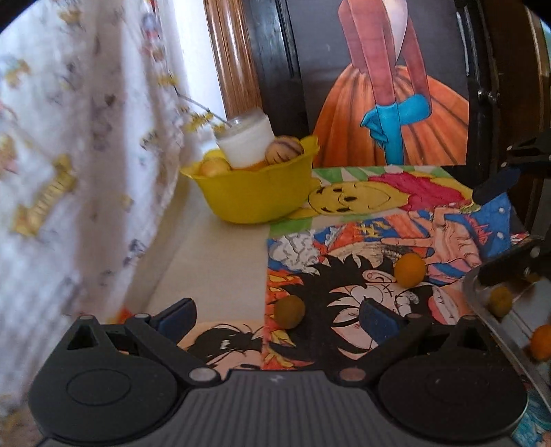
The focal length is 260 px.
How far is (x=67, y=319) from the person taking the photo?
0.120 metres

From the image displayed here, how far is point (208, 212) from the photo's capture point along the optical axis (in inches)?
16.98

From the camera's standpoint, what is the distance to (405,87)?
1.984 ft

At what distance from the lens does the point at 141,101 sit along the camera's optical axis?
234 mm

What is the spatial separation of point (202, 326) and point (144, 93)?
0.889ft

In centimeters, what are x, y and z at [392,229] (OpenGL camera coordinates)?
(14.2, 1.1, -29.5)

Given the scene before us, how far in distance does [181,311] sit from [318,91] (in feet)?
2.298

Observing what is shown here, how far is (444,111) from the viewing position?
0.634 m

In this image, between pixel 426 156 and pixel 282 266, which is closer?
pixel 282 266

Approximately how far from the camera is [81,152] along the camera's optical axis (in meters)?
0.144

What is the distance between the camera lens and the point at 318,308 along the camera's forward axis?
232 millimetres

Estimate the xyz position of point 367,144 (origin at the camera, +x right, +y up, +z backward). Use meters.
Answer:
(0.273, 0.287, -0.708)

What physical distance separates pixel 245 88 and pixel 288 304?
1.380 ft

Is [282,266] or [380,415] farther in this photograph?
[282,266]

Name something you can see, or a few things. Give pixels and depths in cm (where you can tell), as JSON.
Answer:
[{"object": "patterned white cloth", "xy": [69, 155], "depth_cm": 12.9}, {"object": "greenish-brown round fruit", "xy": [289, 312], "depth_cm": 21.0}, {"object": "shiny metal tray", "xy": [506, 320]}, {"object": "white jar", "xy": [246, 139], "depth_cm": 32.1}, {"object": "yellow bowl", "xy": [255, 193], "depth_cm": 33.0}]

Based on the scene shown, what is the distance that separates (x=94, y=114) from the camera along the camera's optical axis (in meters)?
0.171

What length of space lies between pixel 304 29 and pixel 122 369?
2.571ft

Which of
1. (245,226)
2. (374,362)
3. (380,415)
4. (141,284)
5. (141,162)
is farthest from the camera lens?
(245,226)
